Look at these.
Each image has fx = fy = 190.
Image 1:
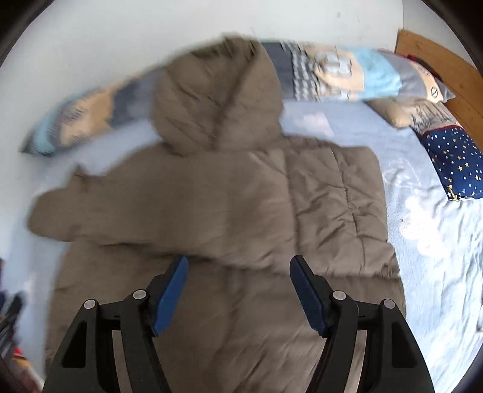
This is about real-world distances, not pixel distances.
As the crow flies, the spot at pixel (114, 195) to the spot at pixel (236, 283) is 10.5 inches.
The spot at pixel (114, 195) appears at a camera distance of 11.2 inches.
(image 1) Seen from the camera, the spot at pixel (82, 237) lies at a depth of 9.3 inches.
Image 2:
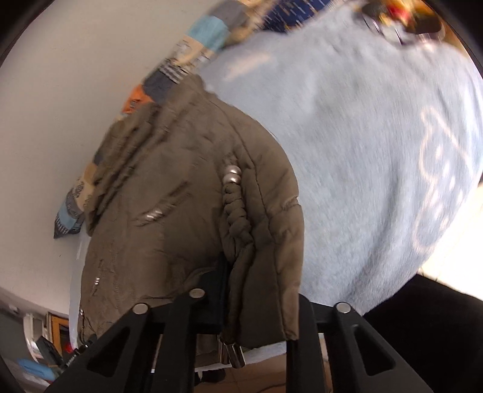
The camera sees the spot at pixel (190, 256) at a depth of 5.6 inches.
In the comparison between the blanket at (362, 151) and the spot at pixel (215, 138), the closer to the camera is the blanket at (362, 151).
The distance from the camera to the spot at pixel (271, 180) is 4.5 inches.
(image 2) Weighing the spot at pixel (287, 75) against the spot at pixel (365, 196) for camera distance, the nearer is the spot at pixel (365, 196).
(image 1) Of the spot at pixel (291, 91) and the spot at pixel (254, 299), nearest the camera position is the spot at pixel (254, 299).
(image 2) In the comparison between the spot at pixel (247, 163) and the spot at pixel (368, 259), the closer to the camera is the spot at pixel (368, 259).
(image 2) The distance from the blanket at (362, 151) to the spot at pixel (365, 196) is 1.6 inches.
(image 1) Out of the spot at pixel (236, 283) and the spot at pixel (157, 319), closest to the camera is the spot at pixel (157, 319).
